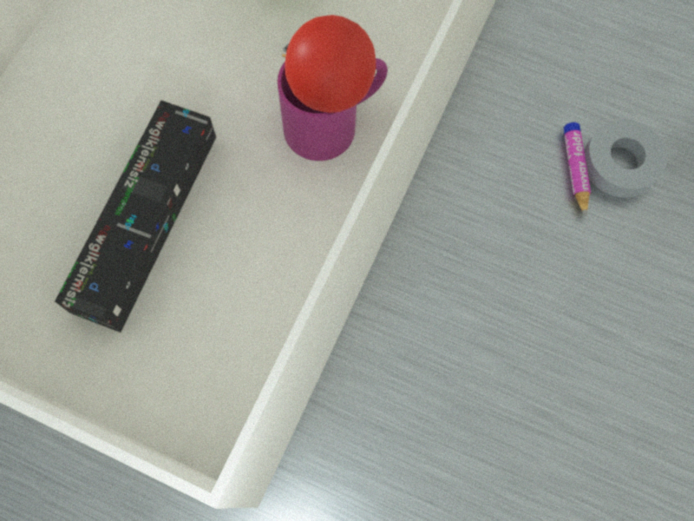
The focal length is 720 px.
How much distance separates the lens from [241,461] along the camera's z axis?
37.9cm

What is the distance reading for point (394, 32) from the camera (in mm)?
710

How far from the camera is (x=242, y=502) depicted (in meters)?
0.46

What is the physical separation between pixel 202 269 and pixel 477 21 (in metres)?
0.32

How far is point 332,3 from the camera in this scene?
71.9 centimetres

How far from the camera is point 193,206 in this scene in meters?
0.65

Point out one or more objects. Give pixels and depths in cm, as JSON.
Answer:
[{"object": "box", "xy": [138, 217], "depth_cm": 60.1}, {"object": "marker", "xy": [577, 164], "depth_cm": 65.5}]

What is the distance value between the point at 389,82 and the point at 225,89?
15.5cm

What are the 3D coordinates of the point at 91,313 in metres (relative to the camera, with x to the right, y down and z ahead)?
(-0.202, 0.042, 0.574)

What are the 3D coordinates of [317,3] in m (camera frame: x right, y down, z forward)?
(-0.029, -0.255, 0.719)

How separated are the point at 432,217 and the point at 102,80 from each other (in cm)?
33.7

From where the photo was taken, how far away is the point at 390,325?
619 millimetres

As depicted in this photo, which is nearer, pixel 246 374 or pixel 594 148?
pixel 246 374

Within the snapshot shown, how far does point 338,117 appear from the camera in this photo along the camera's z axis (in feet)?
1.97

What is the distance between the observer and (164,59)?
0.69 meters

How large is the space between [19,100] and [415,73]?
1.228 feet

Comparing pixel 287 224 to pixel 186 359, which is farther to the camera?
pixel 287 224

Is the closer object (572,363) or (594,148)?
(572,363)
